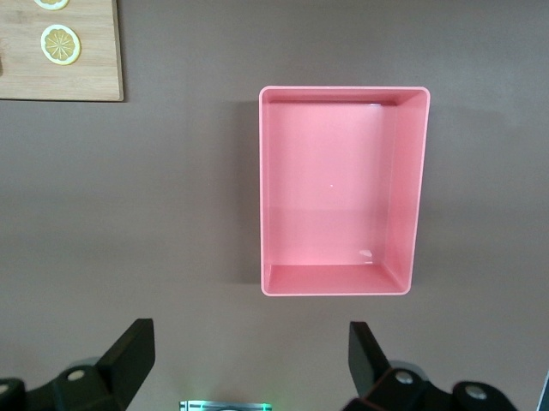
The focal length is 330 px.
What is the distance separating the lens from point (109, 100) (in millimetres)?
550

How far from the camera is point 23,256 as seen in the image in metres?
0.617

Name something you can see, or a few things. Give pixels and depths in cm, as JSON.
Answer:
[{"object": "bin", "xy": [343, 193], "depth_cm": 59.5}]

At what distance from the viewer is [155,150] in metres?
0.575

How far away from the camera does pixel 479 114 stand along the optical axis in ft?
1.851

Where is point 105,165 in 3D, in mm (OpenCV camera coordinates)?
(-300, -72, 580)

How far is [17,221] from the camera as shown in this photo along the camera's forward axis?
601mm

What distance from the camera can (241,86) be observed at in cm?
55.2

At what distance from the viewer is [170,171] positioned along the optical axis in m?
0.584

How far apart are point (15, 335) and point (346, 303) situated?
0.661 meters

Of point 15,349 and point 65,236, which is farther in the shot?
point 15,349

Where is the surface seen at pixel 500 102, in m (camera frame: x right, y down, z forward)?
(0.381, -0.178, 0.559)

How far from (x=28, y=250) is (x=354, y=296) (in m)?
0.622

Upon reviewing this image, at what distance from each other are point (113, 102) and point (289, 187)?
33.1cm

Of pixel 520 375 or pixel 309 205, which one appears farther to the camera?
pixel 520 375

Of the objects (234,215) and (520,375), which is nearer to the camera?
(234,215)

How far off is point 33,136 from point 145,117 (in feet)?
0.650

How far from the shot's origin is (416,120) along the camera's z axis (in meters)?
0.502
